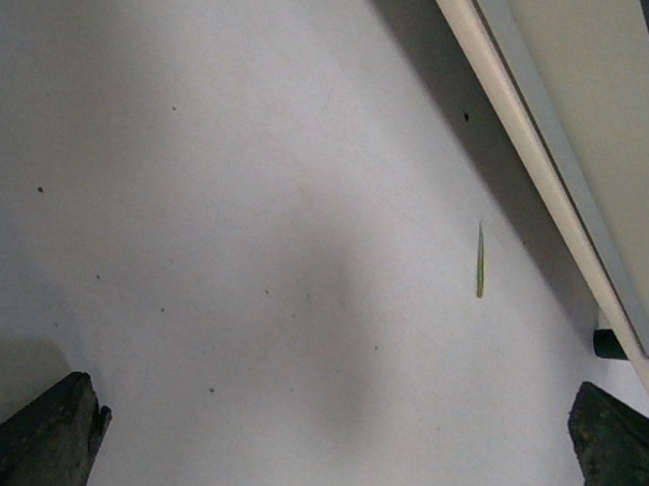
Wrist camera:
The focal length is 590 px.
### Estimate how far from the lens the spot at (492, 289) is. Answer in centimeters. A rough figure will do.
23 cm

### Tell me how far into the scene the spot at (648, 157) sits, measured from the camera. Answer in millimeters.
174 mm

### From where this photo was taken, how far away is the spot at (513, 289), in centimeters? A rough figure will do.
25 cm

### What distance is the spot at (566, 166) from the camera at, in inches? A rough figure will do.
7 in

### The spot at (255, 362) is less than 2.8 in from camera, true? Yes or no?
no

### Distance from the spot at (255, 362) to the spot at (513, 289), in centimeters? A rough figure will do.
15 cm

